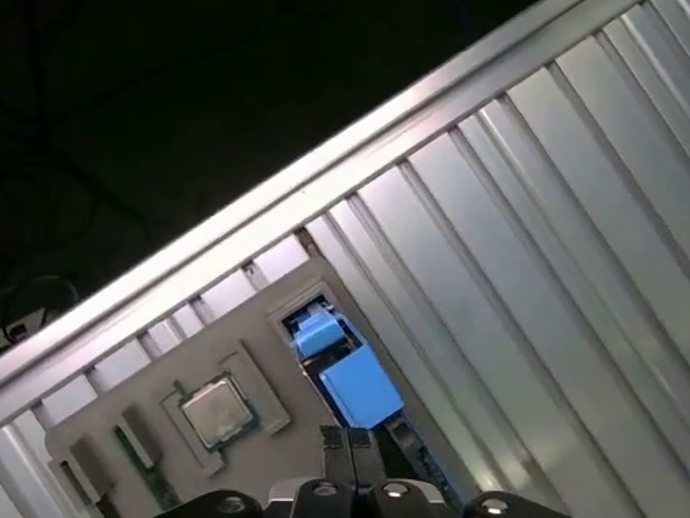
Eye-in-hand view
The distance from the camera to the point at (25,372) comes out to 0.345 m.
The camera is separated from the point at (669,251) by 0.384 m.
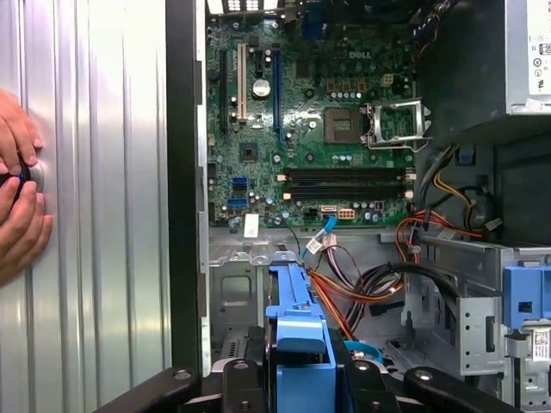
The distance from the camera to the point at (362,235) comes out to 0.413 m.
The camera is separated from the point at (289,170) by 0.390 m.
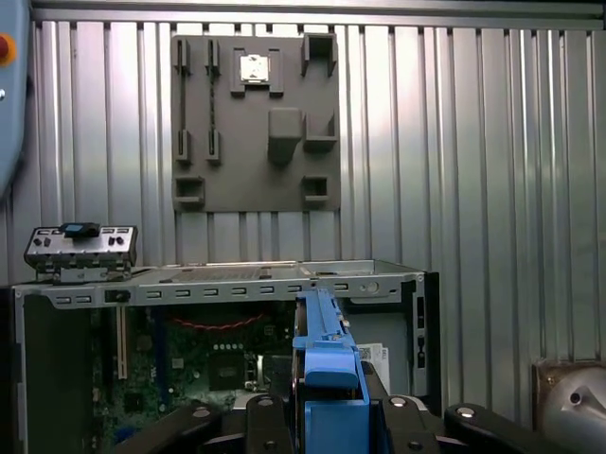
The distance from the camera to the point at (336,249) comes out to 0.481 m.
The camera is separated from the point at (385,83) by 0.487 m.
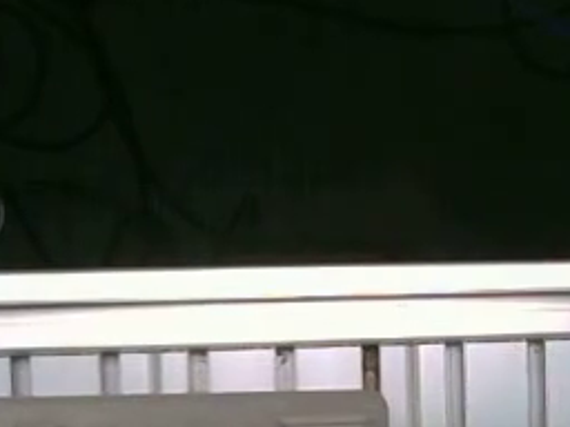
The distance from the camera to the point at (279,274) comes out to 0.416 m.
The camera is separated from the point at (508,205) by 1.261 m.
